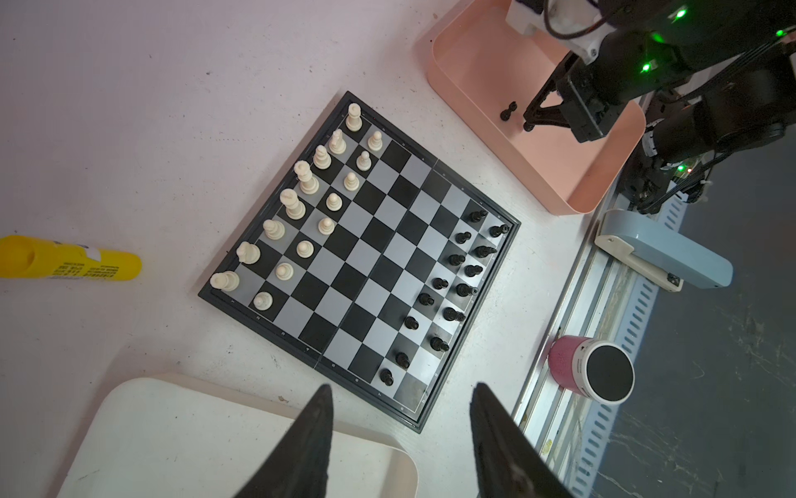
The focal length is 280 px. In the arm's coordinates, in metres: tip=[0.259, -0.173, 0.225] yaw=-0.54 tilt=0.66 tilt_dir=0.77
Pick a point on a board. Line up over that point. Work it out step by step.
Board: pixel (338, 312)
Where the gripper would land: (359, 333)
Offset right in the picture ≈ -0.021 m
Offset up in the picture ≈ 0.020 m
Picture right, in the arm's axes = (cos(yaw), sin(yaw)) = (cos(-0.54), sin(-0.54)) = (0.858, -0.514)
Picture up, in the arm's axes = (-sin(yaw), cos(yaw)) = (0.514, 0.858)
Move = offset right * picture right + offset up * picture up = -0.021 * (0.858, -0.514) + 0.020 * (0.514, 0.858) = (-0.008, 0.028) m
Target = tip + move = (0.259, -0.173) + (-0.008, 0.028) = (0.251, -0.145) m
Distance to move = sqrt((-0.008)^2 + 0.028^2) = 0.029 m
Lined up before moving (within 0.02 m)? 0.029 >= 0.02, so no
